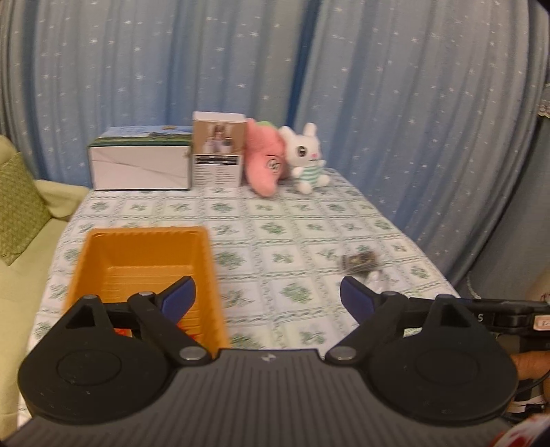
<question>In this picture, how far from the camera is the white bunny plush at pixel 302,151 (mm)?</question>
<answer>667</answer>
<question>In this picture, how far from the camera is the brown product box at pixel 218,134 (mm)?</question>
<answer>607</answer>
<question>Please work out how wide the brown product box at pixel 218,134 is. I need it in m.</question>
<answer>0.128</answer>
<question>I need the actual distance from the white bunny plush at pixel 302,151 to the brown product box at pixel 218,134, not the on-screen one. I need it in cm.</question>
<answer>22.4</answer>
